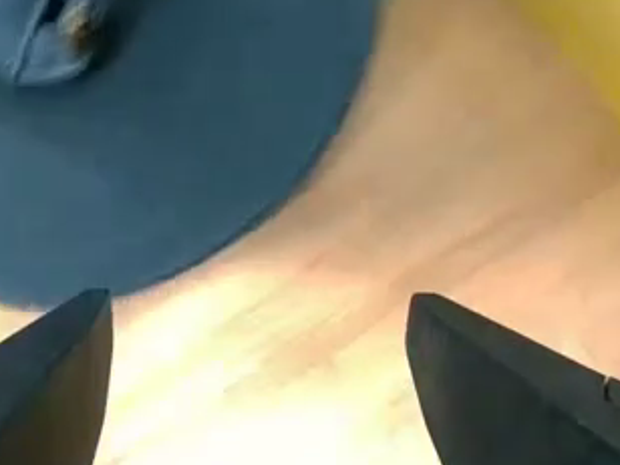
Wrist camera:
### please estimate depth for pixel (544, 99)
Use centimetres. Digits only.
16.0

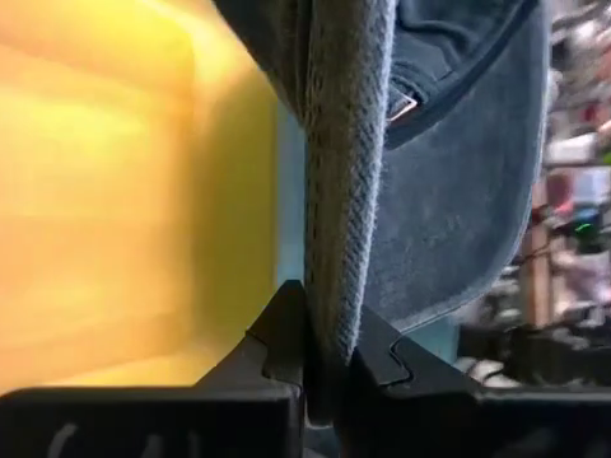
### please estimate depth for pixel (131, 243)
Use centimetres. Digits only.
25.0

